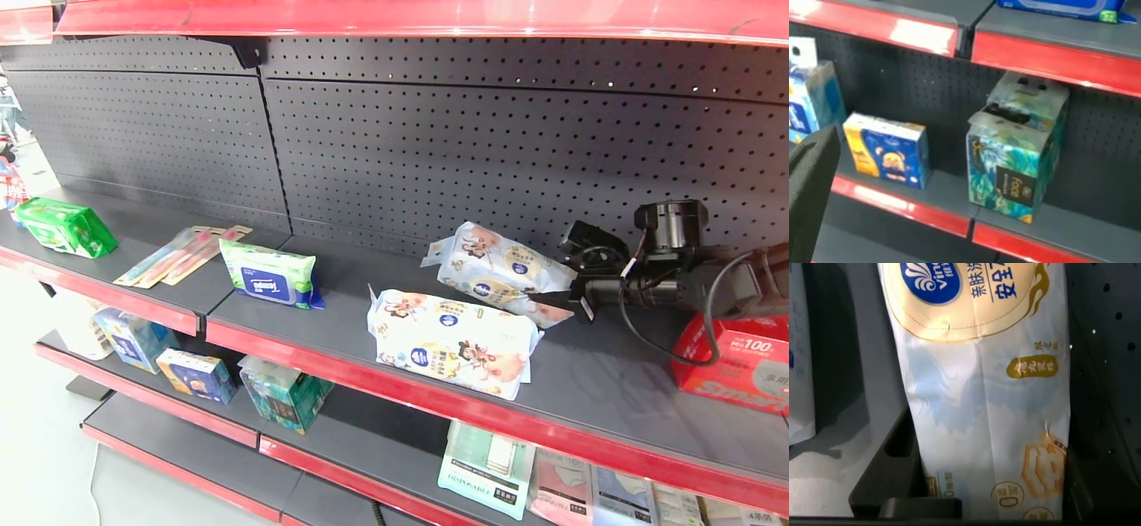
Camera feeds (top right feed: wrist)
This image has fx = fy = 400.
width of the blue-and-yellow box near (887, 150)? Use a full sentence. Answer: The blue-and-yellow box near (887, 150) has a width of 15.7 centimeters.
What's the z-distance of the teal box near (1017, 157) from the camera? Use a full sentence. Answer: In this image, the depth of the teal box near (1017, 157) is roughly 65.3 centimeters.
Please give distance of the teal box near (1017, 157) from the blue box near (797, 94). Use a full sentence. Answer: As the crow flies, the teal box near (1017, 157) to the blue box near (797, 94) is 44.1 centimeters.
